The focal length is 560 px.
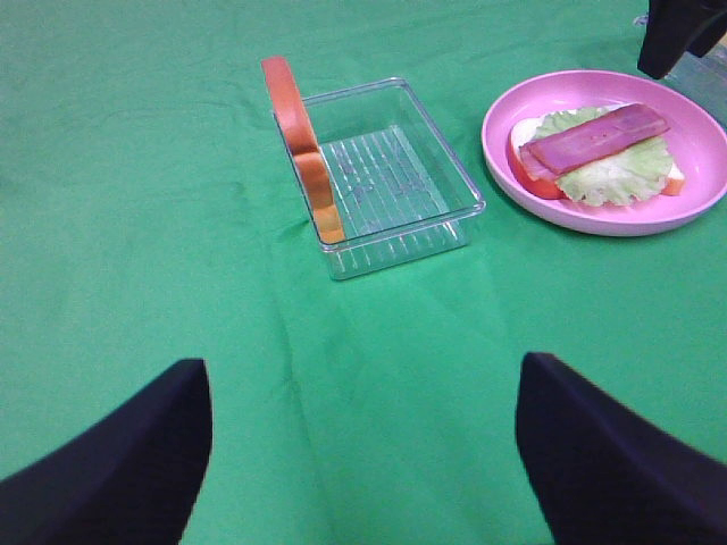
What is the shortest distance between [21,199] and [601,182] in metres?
0.521

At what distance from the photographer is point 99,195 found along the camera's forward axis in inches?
20.69

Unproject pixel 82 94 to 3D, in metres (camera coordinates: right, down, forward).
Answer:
(-0.314, -0.172, 0.637)

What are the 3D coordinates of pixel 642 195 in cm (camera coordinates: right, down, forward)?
(23.3, -4.3, 46.9)

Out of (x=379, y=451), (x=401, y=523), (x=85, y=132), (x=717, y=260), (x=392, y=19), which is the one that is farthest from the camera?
(x=392, y=19)

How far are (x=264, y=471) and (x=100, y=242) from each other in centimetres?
25.7

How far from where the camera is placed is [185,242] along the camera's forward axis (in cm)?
48.3

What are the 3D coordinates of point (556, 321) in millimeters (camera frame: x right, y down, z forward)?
(143, 55, 413)

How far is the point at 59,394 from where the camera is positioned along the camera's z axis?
395mm

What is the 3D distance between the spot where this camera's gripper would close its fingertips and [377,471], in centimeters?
25.3

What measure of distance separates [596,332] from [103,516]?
391 mm

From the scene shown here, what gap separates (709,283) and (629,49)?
335 mm

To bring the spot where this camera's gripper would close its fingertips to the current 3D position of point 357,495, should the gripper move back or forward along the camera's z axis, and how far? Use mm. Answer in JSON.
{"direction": "forward", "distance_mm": 220}

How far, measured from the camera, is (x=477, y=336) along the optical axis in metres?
0.408

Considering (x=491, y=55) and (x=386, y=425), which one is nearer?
(x=386, y=425)

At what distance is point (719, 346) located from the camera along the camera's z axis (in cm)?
39.4

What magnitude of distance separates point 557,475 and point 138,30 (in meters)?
0.775

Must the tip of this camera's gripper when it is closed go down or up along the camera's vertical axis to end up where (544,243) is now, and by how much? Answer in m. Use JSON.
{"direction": "up", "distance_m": 0.035}

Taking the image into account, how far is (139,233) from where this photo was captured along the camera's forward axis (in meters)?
0.493

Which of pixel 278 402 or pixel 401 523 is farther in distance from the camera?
pixel 278 402

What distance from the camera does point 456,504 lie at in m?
0.335

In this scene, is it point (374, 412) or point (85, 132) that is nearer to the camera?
point (374, 412)

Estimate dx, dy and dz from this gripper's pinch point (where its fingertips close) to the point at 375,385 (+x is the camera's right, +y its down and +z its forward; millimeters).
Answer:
(10, 63, 266)

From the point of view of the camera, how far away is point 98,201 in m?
0.521

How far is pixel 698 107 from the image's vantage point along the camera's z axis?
0.517 meters

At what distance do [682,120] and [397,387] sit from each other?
375mm

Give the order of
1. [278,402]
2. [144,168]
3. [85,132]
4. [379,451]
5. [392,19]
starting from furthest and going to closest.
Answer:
1. [392,19]
2. [85,132]
3. [144,168]
4. [278,402]
5. [379,451]
